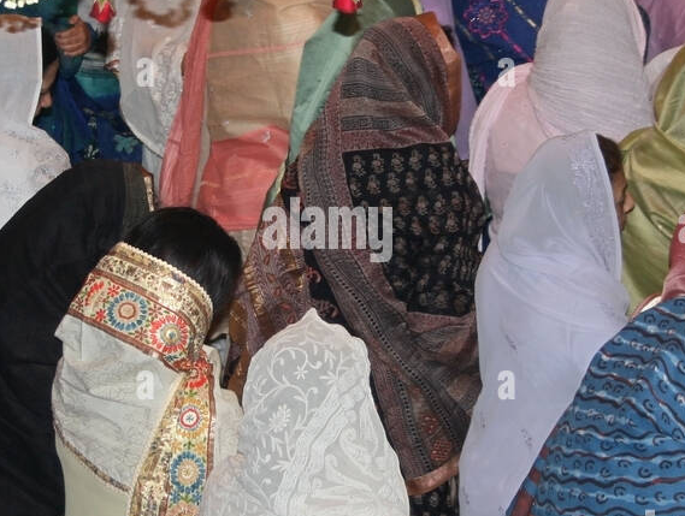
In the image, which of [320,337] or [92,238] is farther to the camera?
[92,238]

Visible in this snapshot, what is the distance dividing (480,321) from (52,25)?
76.2 inches

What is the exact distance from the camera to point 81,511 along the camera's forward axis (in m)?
2.82

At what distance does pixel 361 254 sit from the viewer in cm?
333

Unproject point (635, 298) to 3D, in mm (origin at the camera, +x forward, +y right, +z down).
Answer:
(3835, 686, 96)

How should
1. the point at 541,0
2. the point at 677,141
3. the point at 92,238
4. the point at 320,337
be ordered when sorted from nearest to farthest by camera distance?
the point at 320,337 < the point at 92,238 < the point at 677,141 < the point at 541,0

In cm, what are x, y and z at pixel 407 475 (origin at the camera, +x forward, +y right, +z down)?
(333, 13, 45)

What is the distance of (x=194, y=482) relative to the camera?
9.07 ft

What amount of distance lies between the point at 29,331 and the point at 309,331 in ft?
2.26

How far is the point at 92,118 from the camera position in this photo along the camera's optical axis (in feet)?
15.4

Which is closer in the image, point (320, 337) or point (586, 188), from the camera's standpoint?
point (320, 337)

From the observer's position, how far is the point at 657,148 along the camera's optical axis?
12.5 ft

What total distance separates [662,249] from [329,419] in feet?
5.01

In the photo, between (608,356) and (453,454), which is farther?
(453,454)

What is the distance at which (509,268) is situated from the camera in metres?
3.25

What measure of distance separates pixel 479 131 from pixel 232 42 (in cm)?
67

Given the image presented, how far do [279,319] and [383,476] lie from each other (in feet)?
3.21

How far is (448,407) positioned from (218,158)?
107 cm

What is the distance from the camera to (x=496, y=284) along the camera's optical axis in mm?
3249

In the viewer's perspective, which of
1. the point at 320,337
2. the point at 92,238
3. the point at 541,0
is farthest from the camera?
the point at 541,0

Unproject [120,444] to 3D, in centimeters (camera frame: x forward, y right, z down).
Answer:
(274, -37, 31)

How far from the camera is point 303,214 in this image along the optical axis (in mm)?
3423

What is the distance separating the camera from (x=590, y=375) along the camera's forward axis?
8.62 feet
